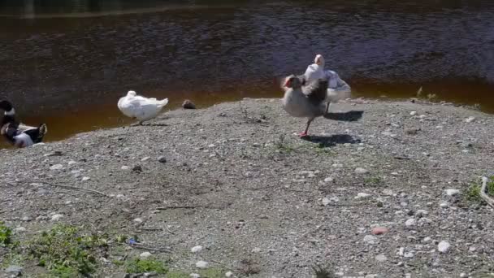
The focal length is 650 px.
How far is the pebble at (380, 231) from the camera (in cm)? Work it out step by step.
Opposite edges: (370, 230), (387, 230)
True size ≈ 19.7 cm
Size in pixels = 387 − 370 = 17 px
Depth = focal length × true size ÷ size in pixels = 650 × 19.7 ÷ 17 = 753.2 cm
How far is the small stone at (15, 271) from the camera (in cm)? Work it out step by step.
Opposite edges: (4, 269), (23, 271)
True size ≈ 18.7 cm
Size in pixels = √((23 − 4)² + (271 − 269)²) = 19 px
Depth = focal length × true size ÷ size in pixels = 650 × 18.7 ÷ 19 = 639.7 cm
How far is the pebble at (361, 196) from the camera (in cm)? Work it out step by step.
Opposite edges: (355, 196), (370, 196)
True size ≈ 19.5 cm
Size in pixels = 370 − 355 = 15 px
Depth = focal length × true size ÷ size in pixels = 650 × 19.5 ÷ 15 = 845.0 cm
